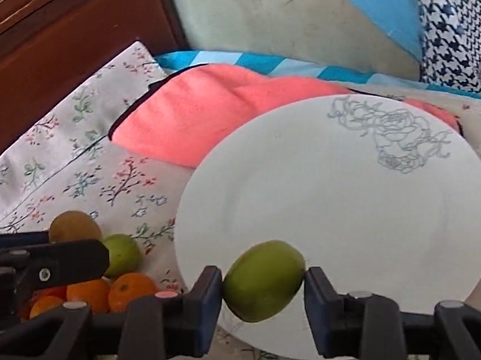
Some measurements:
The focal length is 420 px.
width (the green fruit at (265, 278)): 3.1cm
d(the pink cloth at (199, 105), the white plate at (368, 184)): 16.8cm
